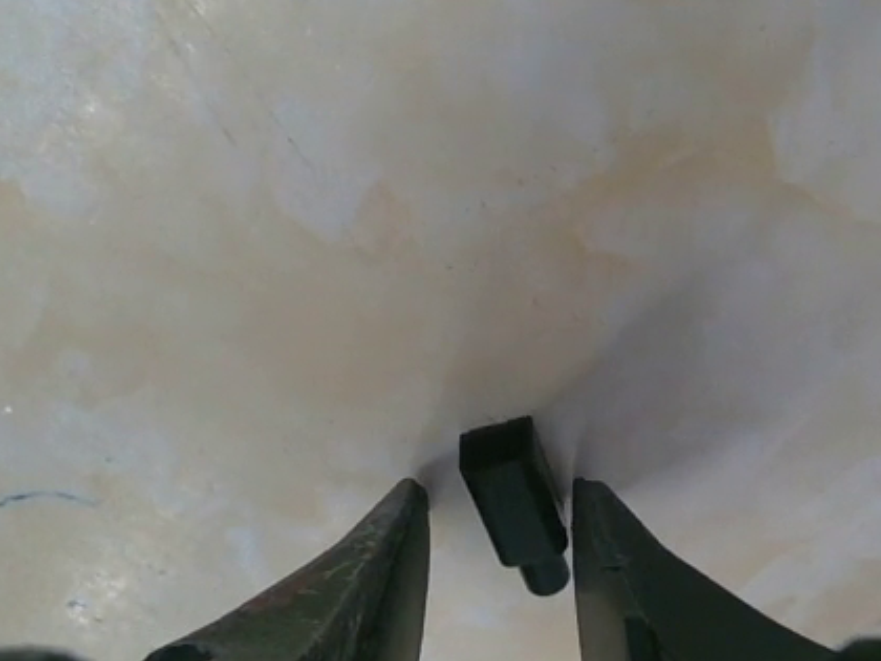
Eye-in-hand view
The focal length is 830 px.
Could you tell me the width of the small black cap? A grasp on the small black cap requires a jaw opening of about 1.3 cm.
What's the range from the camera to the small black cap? By my estimate, the small black cap is 14.0 cm from the camera.
